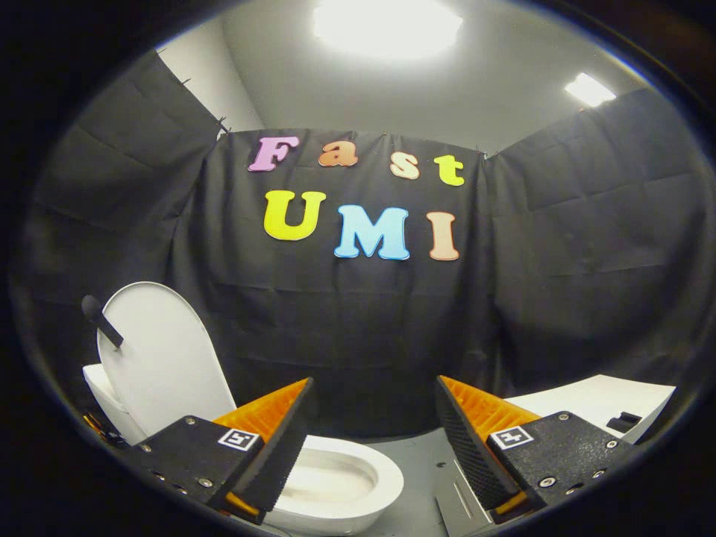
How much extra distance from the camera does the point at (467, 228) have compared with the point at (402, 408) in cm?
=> 16
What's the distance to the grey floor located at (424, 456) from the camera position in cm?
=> 80
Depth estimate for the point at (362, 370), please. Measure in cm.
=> 105
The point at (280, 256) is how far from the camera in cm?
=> 110
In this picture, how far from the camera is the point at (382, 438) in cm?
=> 99
